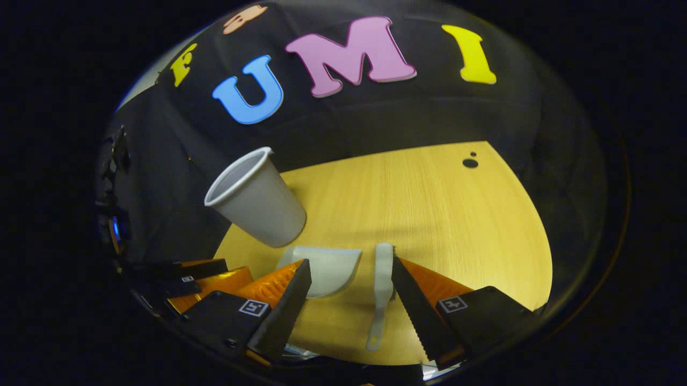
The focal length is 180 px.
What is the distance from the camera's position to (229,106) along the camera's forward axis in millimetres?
481

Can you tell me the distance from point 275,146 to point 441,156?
2.165ft

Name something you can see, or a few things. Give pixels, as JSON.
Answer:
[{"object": "broom", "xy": [382, 279]}]

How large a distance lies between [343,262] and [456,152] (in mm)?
574

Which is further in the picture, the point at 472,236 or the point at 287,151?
the point at 287,151

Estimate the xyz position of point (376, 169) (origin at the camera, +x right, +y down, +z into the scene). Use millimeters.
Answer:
(112, -109, 585)

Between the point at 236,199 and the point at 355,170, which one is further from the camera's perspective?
the point at 355,170

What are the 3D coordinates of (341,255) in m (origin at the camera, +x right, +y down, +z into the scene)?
(-0.007, 0.152, 0.374)

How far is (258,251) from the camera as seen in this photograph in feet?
1.58

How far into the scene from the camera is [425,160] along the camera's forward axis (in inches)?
21.41

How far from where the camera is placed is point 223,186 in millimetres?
391

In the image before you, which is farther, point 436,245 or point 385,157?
point 385,157

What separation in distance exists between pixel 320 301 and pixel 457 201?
438 mm

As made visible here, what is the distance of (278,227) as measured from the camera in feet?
1.33

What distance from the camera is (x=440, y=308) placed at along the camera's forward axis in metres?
0.06

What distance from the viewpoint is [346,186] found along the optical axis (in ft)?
1.86

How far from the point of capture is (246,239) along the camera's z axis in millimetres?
540

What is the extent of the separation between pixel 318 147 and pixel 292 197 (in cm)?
31.5
